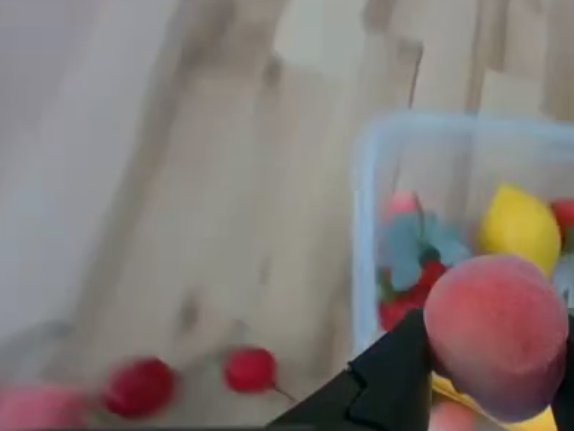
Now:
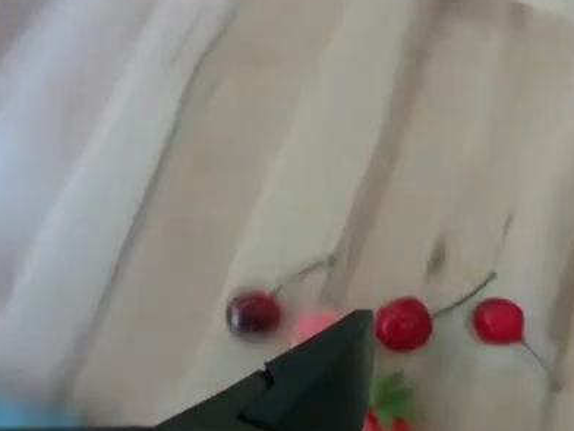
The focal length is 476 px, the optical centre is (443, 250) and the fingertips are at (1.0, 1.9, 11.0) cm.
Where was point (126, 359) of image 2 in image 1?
out of view
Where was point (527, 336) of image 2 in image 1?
[286, 380]
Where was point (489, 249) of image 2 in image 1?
[244, 301]
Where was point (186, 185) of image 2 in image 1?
out of view
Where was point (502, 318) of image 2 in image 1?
[250, 367]
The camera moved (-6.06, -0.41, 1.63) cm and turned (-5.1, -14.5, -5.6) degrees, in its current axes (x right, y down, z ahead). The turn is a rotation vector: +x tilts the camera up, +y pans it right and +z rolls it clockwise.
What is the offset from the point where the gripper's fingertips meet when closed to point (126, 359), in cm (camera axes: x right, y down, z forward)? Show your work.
In image 1: out of view, so can't triangulate
Depth by eye ~ 21.2 cm
Right of the camera ~ -14.3 cm
Down from the camera ~ 5.0 cm
From the fingertips = (right, down, depth) - fingertips = (-14.3, 5.0, 21.2) - (1.0, 1.9, 11.0) = (-15.3, 3.1, 10.2) cm
If I closed now, would that point be between the fingertips? no
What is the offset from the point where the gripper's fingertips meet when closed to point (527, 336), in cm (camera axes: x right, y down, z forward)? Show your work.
In image 1: (286, 380)
Lens distortion: small
Without the rotation = (286, 380) rotated by (5.1, 14.5, 5.6) degrees = (404, 321)
Shift in x = 404 - 527 = -123 px
Pixels from centre = 404 - 443 = -39 px
Depth = (focal length * move right - pixels from centre * move ahead) / shift = (476 * (-6.06) - (-39) * 1.63) / (-123) = (-2884.56 - (-63.57)) / (-123) = -2820.99 / (-123) = 22.9 cm
Right of the camera = (x - centre x) * depth / focal length = (527 - 443) * 22.9 / 476 = 4.0 cm
Down from the camera = (y - centre y) * depth / focal length = (336 - 250) * 22.9 / 476 = 4.1 cm
From the fingertips = (right, down, depth) - fingertips = (4.0, 4.1, 22.9) - (1.0, 1.9, 11.0) = (3.0, 2.2, 11.9) cm
If I closed now, would that point be between the fingertips? no
